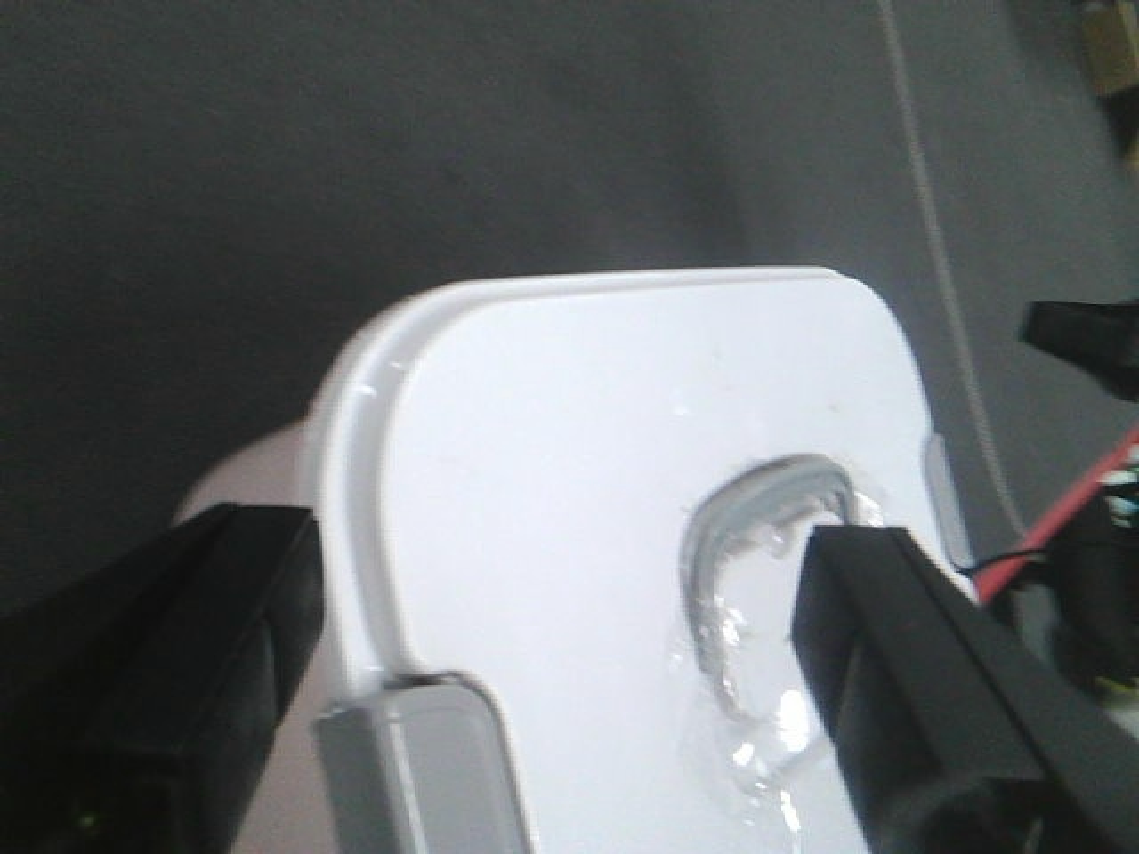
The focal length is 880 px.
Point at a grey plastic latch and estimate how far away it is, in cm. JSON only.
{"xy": [417, 765], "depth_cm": 16.9}
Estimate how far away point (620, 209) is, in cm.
56.3
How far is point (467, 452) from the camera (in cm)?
20.6
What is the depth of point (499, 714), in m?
0.195
